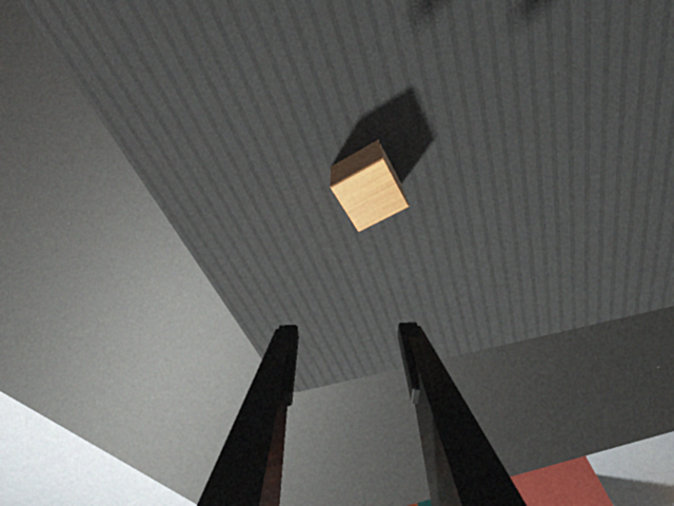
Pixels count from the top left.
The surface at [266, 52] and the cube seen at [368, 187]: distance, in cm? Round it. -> 9 cm
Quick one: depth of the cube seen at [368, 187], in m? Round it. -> 0.20 m
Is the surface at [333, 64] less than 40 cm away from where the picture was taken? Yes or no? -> Yes
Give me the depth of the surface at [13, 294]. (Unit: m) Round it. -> 0.29 m
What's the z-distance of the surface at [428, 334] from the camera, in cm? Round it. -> 31 cm
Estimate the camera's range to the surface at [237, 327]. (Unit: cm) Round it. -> 30 cm
